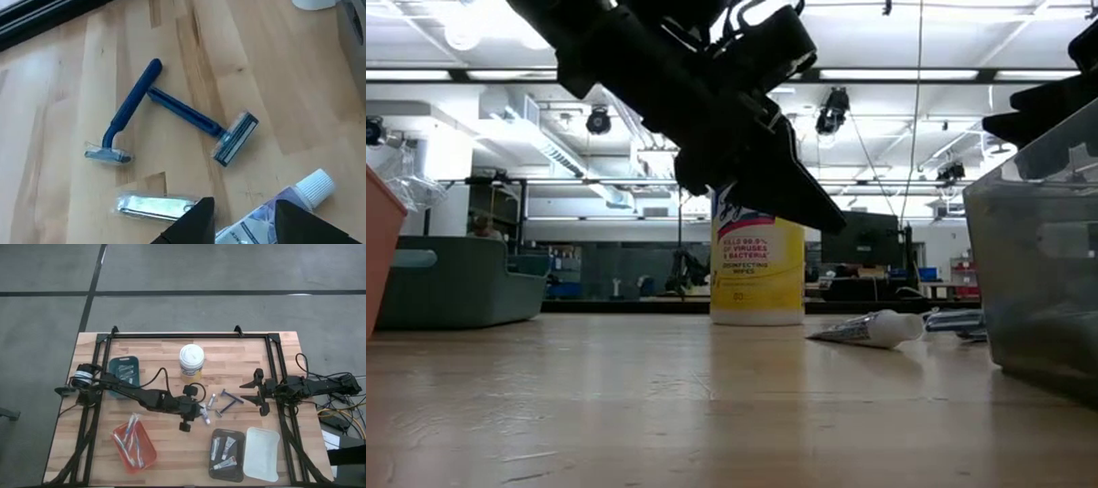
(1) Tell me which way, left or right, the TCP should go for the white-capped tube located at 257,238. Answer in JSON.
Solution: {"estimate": "right"}
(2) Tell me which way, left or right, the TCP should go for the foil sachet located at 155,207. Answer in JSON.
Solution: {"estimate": "left"}
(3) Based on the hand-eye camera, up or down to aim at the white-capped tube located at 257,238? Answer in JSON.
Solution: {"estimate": "down"}
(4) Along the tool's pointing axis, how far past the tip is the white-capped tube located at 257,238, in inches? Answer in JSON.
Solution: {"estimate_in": 1.8}
